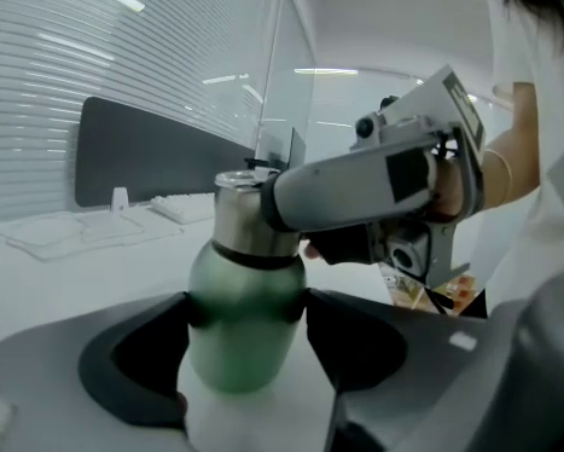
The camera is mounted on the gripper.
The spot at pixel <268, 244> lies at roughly 7.0 centimetres from the camera.
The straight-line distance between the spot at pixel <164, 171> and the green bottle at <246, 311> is 50.4 centimetres.
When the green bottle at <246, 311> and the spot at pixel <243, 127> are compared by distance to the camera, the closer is the green bottle at <246, 311>.
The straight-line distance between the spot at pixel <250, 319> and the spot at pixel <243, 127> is 90.5 centimetres.
